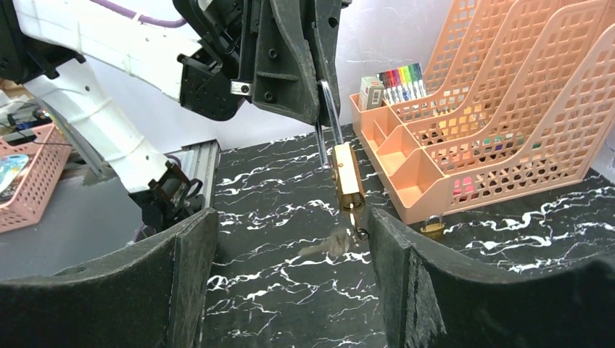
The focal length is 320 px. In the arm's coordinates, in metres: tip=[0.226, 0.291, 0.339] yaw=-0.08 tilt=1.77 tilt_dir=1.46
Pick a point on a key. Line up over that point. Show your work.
Key: at (336, 244)
Where the gripper would land: below the image
Error right in the image ~ 0.008 m
Error up in the image ~ 0.235 m
Image right, in the arm's axes = (cos(yaw), sin(yaw)) = (cos(-0.08), sin(-0.08)) = (0.997, -0.080)
Image up, in the arm's axes = (-sin(yaw), cos(yaw)) = (0.080, 0.997)
Move = error right * image right + error up * image up = 0.008 * (0.997, -0.080) + 0.235 * (0.080, 0.997) = (0.027, 0.234) m
New position = tip + move = (0.226, 0.291) + (0.027, 0.234) = (0.253, 0.525) m
Length of the move = sqrt(0.027**2 + 0.234**2) = 0.236 m
Lined up before moving (within 0.02 m)? 0.236 >= 0.02, so no
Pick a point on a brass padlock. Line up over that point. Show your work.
Brass padlock: at (432, 225)
Where the gripper would land: below the image
Error right in the image ~ 0.161 m
Error up in the image ~ 0.227 m
Image right, in the arm's axes = (cos(yaw), sin(yaw)) = (cos(-0.08), sin(-0.08)) = (0.997, -0.080)
Image up, in the arm's axes = (-sin(yaw), cos(yaw)) = (0.080, 0.997)
Move = error right * image right + error up * image up = 0.161 * (0.997, -0.080) + 0.227 * (0.080, 0.997) = (0.179, 0.213) m
New position = tip + move = (0.226, 0.291) + (0.179, 0.213) = (0.405, 0.504) m
Length of the move = sqrt(0.179**2 + 0.213**2) = 0.278 m
Lined up before moving (within 0.02 m)? 0.278 >= 0.02, so no
